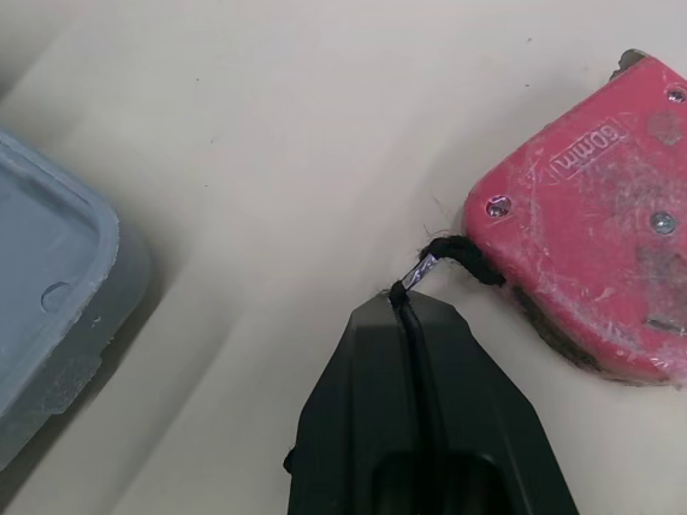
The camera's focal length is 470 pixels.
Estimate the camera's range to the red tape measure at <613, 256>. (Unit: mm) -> 86 mm
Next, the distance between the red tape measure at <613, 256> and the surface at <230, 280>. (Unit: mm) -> 80 mm
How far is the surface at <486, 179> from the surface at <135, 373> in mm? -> 87 mm
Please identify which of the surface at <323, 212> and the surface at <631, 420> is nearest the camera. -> the surface at <631, 420>
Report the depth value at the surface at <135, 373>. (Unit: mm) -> 104 mm
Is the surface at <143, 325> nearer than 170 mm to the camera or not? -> yes
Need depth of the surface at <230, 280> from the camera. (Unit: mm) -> 110 mm
